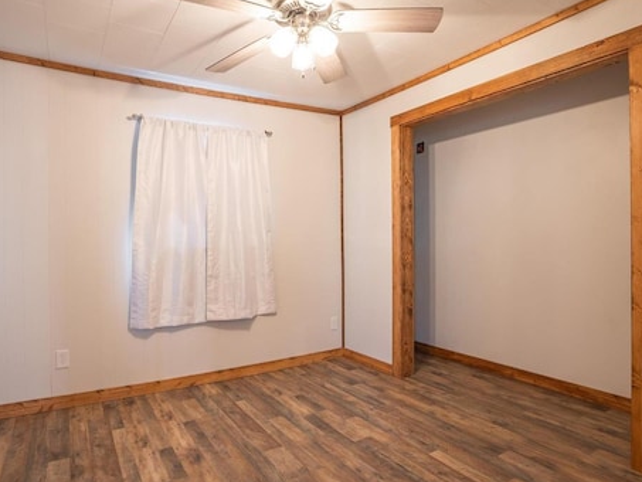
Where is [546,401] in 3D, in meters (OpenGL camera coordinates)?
(1.58, -1.14, -2.96)

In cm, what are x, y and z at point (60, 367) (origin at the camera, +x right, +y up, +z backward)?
(-180, -87, -257)

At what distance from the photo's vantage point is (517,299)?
11.3 ft

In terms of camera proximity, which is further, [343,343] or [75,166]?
[343,343]

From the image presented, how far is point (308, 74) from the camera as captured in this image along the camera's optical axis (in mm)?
2971

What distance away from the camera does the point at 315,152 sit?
3795mm

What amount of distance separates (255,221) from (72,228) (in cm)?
138

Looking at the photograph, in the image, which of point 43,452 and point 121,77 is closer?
point 43,452

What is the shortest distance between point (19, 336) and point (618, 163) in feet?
13.8

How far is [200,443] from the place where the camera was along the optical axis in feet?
7.28

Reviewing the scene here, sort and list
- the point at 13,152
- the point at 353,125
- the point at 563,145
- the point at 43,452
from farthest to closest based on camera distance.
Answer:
the point at 353,125
the point at 563,145
the point at 13,152
the point at 43,452

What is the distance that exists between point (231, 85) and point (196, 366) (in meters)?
2.29

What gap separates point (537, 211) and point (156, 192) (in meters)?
3.00

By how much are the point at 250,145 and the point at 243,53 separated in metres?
1.30

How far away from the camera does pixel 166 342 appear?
299 centimetres

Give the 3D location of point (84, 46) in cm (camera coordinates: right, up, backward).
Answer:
(-150, 123, -235)

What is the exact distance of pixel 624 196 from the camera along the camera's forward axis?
2.88 metres

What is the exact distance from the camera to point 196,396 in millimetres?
2890

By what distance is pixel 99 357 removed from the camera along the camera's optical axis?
8.92 ft

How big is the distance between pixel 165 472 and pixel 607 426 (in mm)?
2606

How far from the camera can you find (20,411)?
7.99 ft

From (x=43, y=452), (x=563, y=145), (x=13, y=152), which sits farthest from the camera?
(x=563, y=145)

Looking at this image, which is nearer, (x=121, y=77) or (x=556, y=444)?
(x=556, y=444)
